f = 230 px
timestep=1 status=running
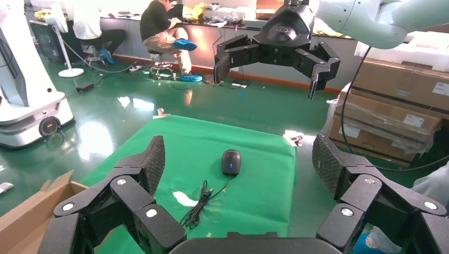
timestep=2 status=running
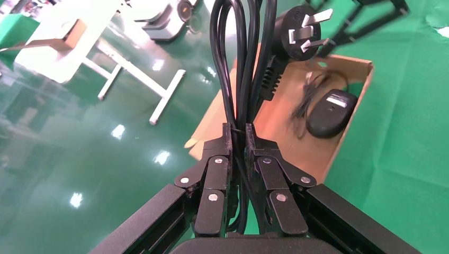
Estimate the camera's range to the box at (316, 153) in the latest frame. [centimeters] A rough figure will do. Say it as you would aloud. forty centimetres
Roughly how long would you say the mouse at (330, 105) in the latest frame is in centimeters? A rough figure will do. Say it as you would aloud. nine centimetres
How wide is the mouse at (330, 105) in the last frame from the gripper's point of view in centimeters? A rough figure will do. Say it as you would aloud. six centimetres
